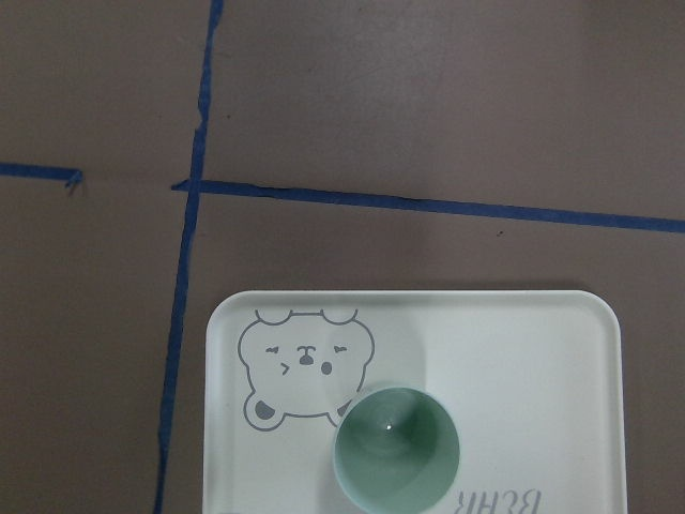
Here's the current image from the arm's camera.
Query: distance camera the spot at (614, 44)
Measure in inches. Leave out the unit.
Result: 15.8
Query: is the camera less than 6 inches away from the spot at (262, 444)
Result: Nope.
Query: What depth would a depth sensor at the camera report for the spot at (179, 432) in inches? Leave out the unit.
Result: 14.5
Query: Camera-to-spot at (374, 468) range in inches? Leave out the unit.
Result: 13.4
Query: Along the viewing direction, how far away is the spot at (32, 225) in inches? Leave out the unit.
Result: 15.1
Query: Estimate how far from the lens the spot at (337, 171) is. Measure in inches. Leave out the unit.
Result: 15.3
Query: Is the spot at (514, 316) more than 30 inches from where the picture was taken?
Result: Nope.
